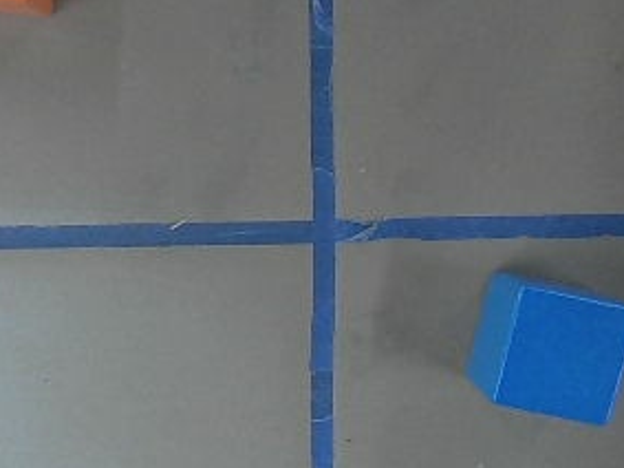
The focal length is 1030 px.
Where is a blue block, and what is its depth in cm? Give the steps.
Location: (552, 345)
Endpoints: (536, 411), (568, 287)
Size in pixels = √((568 − 536)² + (411 − 287)²) = 128 px
True size ≈ 5.0 cm
Depth = focal length × true size / size in pixels = 1030 × 5.0 / 128 = 40.2 cm
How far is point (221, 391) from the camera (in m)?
0.457
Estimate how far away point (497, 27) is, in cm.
42.4
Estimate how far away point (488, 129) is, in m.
0.433
